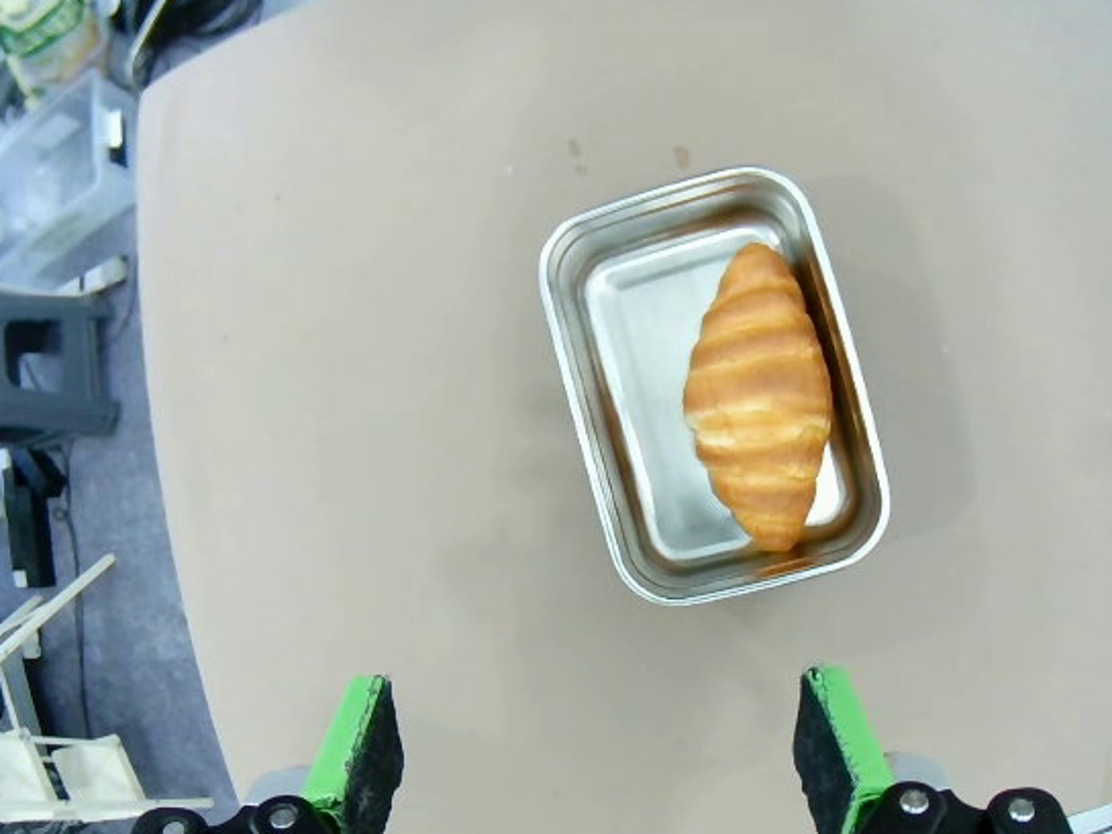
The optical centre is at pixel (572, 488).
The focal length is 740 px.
> Taking the camera as the origin, where is the croissant? Express it as x, y, z in centimeters along x right, y down, z forward.
(8.3, -4.1, 32.2)
